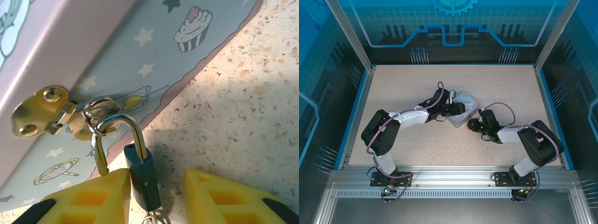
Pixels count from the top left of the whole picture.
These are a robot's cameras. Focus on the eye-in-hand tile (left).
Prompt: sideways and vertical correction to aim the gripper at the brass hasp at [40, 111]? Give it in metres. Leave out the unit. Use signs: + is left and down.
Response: (0.036, -0.044)

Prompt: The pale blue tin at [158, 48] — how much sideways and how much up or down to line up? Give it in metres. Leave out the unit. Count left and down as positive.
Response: (0.000, -0.059)

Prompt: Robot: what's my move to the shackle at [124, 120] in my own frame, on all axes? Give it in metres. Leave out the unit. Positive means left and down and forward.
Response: (0.012, -0.035, -0.006)

